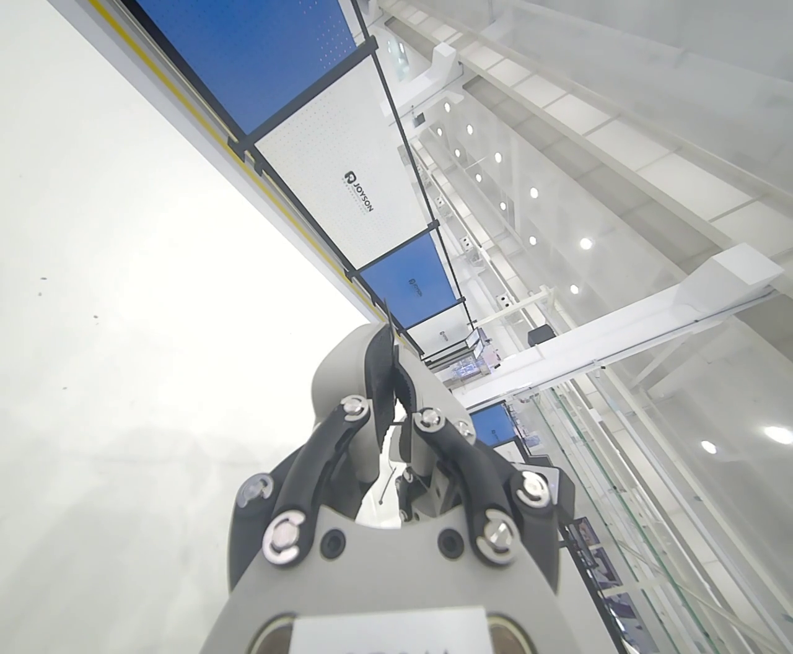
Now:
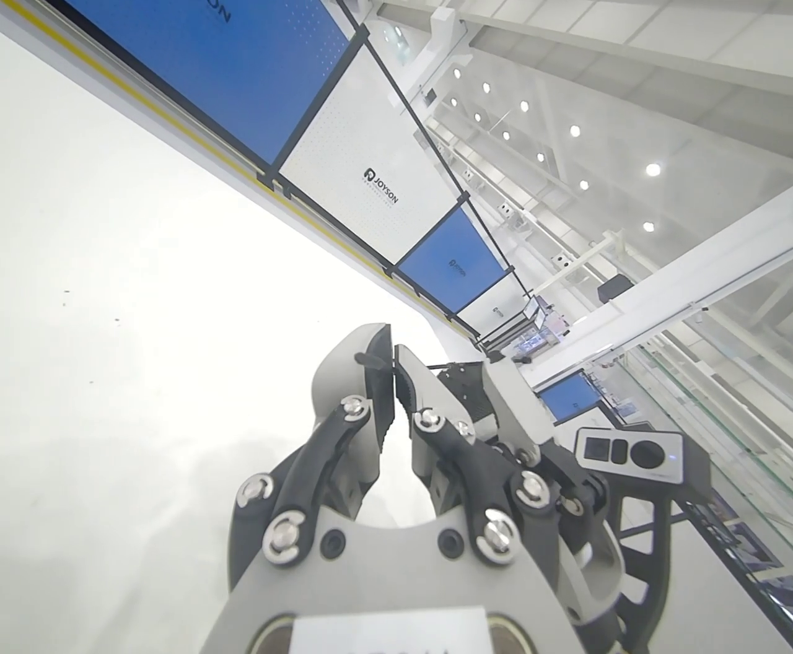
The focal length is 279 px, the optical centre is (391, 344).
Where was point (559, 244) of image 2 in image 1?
[504, 286]
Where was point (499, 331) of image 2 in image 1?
[441, 353]
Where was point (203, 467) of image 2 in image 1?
[178, 473]
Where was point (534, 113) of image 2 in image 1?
[505, 166]
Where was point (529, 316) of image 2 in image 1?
[470, 345]
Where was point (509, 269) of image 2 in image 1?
[461, 299]
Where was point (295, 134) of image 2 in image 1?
[282, 114]
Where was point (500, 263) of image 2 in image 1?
[453, 291]
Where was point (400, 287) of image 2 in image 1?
[358, 293]
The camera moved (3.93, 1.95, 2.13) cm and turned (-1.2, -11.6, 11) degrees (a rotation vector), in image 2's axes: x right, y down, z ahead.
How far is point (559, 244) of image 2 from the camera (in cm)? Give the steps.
Same point in image 1: (504, 286)
Lens distortion: small
Corrected for the turn = (504, 286) rotated by (1.2, 11.6, -11) degrees = (561, 245)
Disparity in x = 561 - 559 = 2 px, too small to triangulate
Depth by eye ≈ 528.9 cm
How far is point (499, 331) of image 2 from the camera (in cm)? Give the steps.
Same point in image 1: (441, 353)
Lens distortion: small
Corrected for the turn = (441, 353) rotated by (1.2, 11.6, -11) degrees = (502, 332)
Disparity in x = 502 - 499 = 3 px, too small to triangulate
Depth by eye ≈ 380.8 cm
